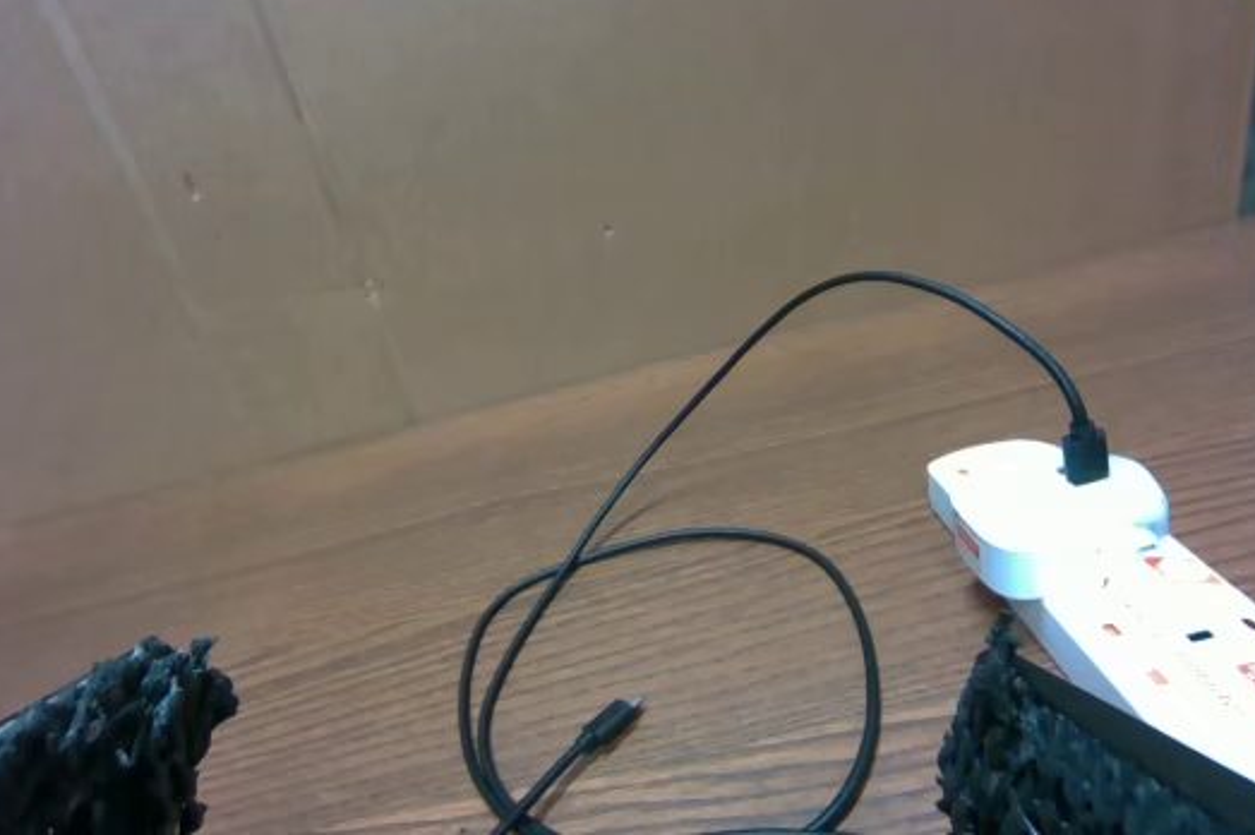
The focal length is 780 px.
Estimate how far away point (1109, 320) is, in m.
0.51
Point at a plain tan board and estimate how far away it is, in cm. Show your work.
Location: (629, 147)
Edge pixels: (334, 194), (1237, 194)
Apparent size = 1237 - 334 = 903 px
Physical size ≈ 68.6 cm
Depth = focal length · physical size / apparent size = 780 · 68.6 / 903 = 59.3 cm
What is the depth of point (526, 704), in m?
0.35
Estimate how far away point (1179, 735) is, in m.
0.23
